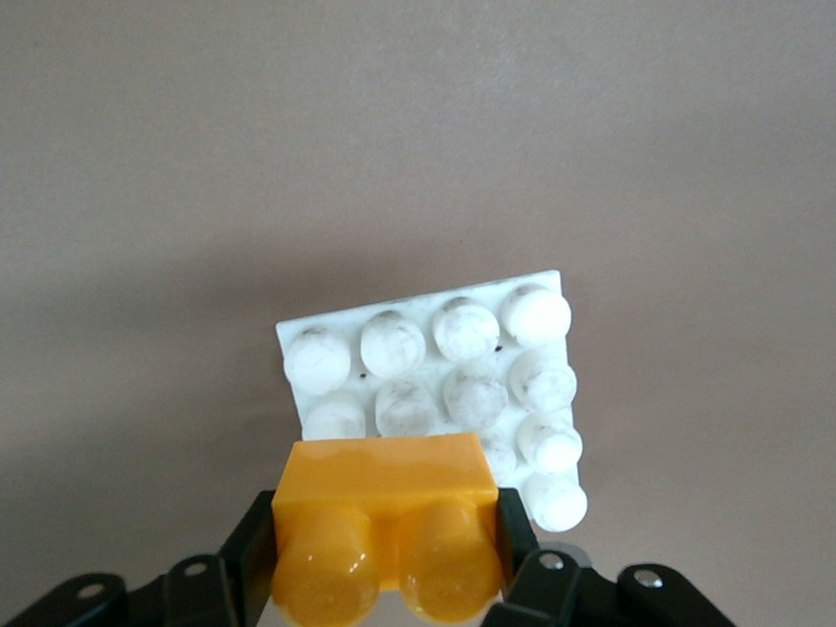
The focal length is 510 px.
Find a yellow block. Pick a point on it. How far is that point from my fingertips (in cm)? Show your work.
Where the fingertips would meet: pixel (390, 510), depth ≈ 16.4 cm
Yellow block: pixel (375, 515), depth ≈ 13.5 cm
Ahead = object depth - fingertip depth = 13.5 - 16.4 = -2.9 cm
Right of the fingertips ≈ -0.2 cm
Down from the fingertips ≈ -1.0 cm
Distance = sqrt(ahead^2 + right^2 + down^2) = sqrt((-2.9)^2 + (-0.2)^2 + (-1.0)^2) = 3.1 cm
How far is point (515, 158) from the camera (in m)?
0.218
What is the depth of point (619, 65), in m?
0.214
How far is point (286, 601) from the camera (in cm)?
12.0
